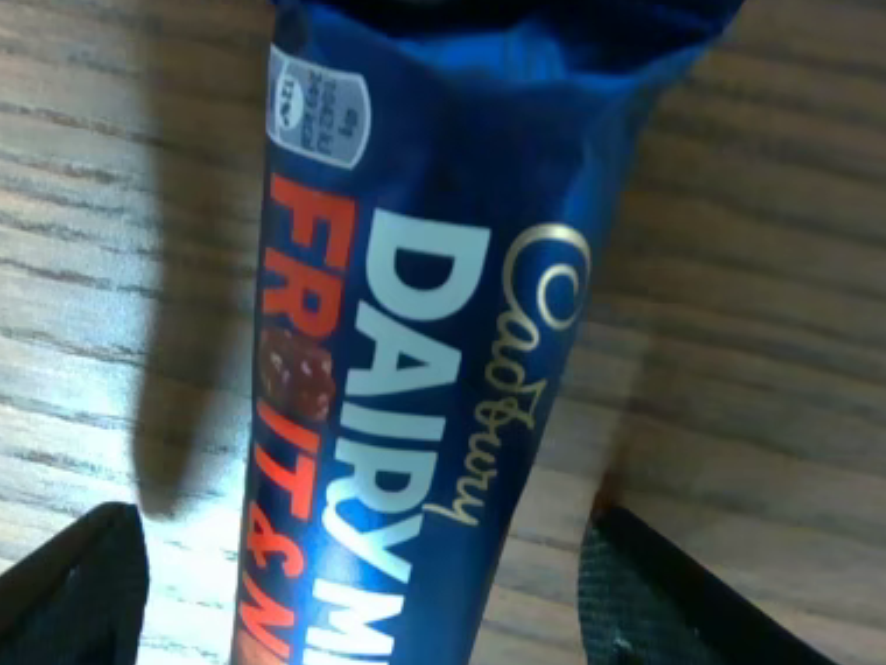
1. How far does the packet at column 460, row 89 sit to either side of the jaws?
0.9 cm right
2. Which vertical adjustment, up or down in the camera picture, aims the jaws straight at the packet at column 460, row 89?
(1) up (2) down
1
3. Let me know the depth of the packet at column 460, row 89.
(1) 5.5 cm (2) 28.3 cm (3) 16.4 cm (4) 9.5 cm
1
